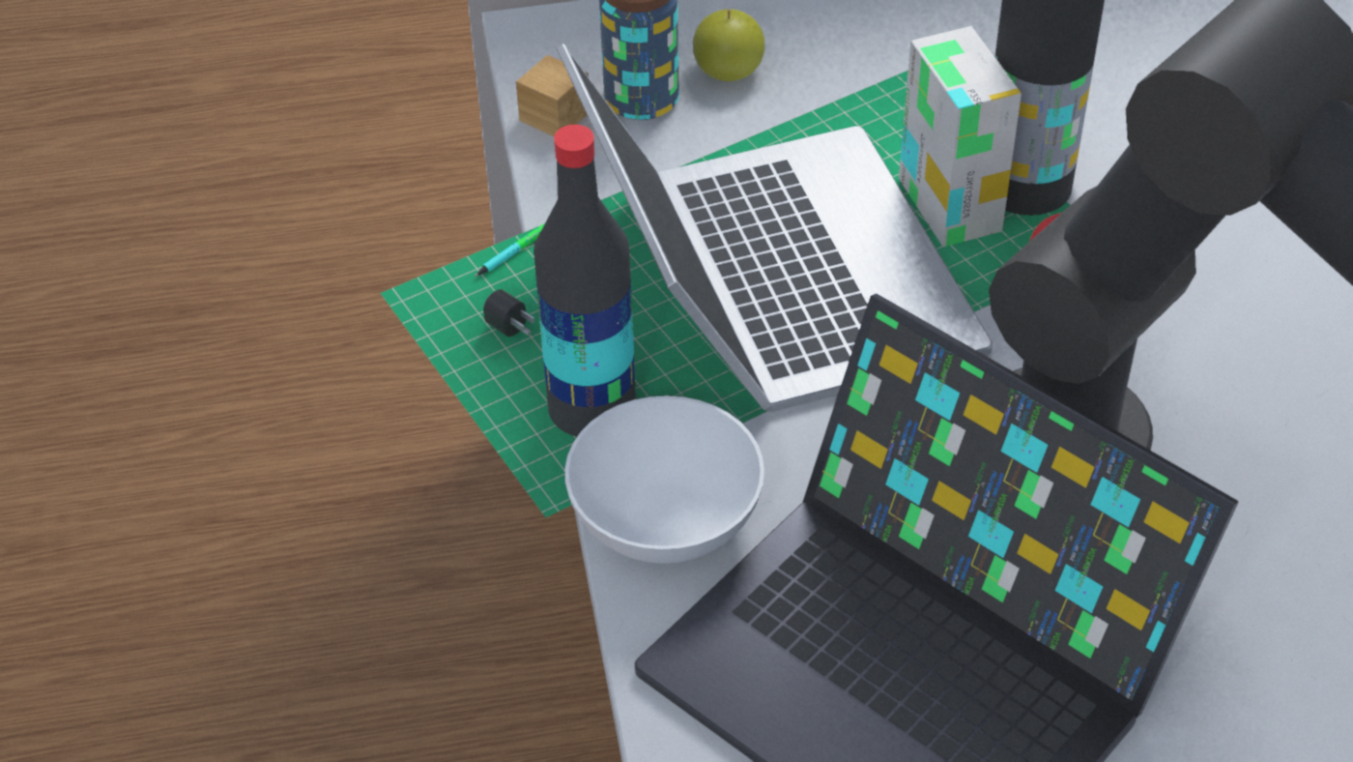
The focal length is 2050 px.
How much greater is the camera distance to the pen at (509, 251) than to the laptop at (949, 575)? About 0.3 meters
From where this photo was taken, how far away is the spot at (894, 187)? About 1.9 meters
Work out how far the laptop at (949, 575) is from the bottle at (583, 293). About 0.4 meters
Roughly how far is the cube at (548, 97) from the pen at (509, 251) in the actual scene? About 0.2 meters
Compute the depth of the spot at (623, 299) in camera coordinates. About 1.6 meters
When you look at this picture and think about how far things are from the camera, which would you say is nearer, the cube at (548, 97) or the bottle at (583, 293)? The bottle
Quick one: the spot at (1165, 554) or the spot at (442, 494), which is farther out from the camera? The spot at (442, 494)
